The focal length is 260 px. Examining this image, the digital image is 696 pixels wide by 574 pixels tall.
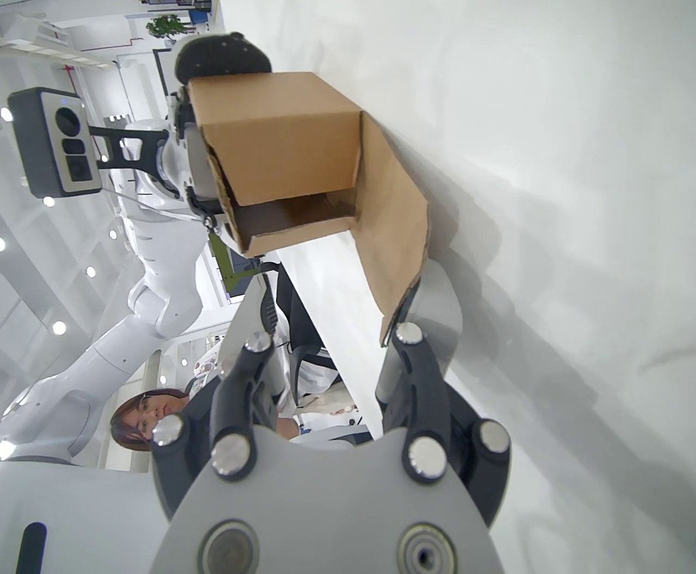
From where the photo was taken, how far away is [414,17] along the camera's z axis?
0.087m

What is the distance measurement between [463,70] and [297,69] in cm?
17.8

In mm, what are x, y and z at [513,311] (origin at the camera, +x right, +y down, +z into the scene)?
(56, 13, 84)

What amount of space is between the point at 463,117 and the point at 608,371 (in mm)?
83

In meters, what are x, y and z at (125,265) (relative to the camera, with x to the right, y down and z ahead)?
(-4.842, -0.151, 5.522)

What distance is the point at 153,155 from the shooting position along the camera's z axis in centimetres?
22.0

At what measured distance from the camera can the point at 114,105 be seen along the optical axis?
4.659 m

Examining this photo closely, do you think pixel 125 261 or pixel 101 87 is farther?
pixel 125 261

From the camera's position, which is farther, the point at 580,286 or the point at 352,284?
the point at 352,284

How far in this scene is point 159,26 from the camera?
11.421 ft

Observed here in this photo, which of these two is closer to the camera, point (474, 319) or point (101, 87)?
point (474, 319)

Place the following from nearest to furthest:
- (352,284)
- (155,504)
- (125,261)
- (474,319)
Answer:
(474,319) < (352,284) < (155,504) < (125,261)

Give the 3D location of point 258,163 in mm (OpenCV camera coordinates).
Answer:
(-40, -51, 121)

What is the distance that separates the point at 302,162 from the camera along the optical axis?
0.130 m

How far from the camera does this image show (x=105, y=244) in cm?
506.4

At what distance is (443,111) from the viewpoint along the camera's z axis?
8.8 cm

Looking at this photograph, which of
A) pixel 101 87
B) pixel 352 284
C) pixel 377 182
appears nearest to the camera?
pixel 377 182

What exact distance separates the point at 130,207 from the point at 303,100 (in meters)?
0.295

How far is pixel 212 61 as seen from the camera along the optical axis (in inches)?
5.12

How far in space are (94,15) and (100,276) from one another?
430.9 cm

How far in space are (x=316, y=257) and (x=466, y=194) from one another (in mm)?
237

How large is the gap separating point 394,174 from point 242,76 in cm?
11.1

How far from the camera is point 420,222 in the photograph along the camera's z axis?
9.7 cm
